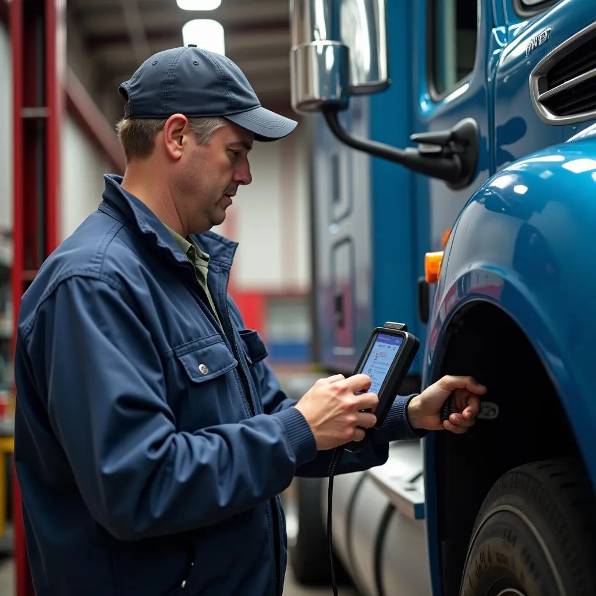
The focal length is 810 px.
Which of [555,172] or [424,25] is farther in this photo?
[424,25]

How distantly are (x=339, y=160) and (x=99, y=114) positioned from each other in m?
7.45

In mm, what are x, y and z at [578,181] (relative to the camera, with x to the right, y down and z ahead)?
(337, -140, 974)

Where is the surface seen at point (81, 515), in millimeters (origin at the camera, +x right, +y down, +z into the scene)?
(-330, 332, 1236)

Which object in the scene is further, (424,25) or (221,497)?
(424,25)

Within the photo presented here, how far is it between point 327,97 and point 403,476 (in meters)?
1.03

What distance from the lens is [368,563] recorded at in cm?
237

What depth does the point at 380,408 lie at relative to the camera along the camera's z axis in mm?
1313

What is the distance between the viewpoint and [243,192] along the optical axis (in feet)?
44.1

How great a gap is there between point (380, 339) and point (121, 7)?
28.8 feet

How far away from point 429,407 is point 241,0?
8364 millimetres

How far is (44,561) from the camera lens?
125cm

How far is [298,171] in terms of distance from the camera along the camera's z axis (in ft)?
44.3

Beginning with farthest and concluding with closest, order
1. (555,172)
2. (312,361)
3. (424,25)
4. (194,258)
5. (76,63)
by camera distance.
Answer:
(76,63), (312,361), (424,25), (194,258), (555,172)

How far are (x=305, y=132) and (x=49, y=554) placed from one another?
3132mm

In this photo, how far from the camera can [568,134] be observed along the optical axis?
4.14ft

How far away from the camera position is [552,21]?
1.34m

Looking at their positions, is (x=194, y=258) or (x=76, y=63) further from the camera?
(x=76, y=63)

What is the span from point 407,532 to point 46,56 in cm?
257

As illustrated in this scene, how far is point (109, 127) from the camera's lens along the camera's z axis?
35.2ft

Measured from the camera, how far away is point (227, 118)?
1378mm

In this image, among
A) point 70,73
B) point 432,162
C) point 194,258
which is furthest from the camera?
point 70,73

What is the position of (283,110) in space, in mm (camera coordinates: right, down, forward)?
(-222, -2920, 12648)
